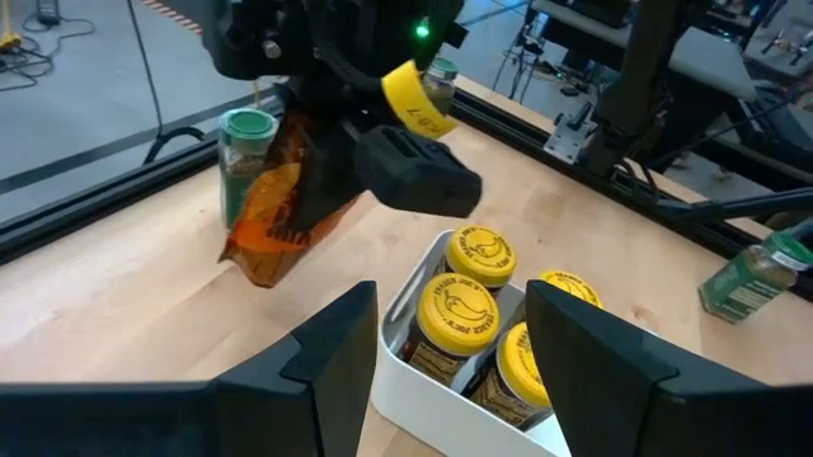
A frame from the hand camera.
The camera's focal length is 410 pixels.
- To set a cup at the far left of the pair in the image, next to which object should it go, the upright green-lidded jar located at 244,165 or the jars located at 464,311?
= the upright green-lidded jar
- If the robot grabbed at the view's centre and missed the packet located at 275,208, on which side of the packet located at 275,208 did that attempt land, left or right?
= right
- If the jars located at 464,311 is to end up where the packet located at 275,208 is now, must it go left or right in the camera view?
= left
- Cutting away the image from the bottom up, is the packet located at 275,208 gone before the jars located at 464,311?
= no
- Going from the top of the image toward the bottom, which do you get to later: the packet located at 275,208 or the jars located at 464,311?
= the jars
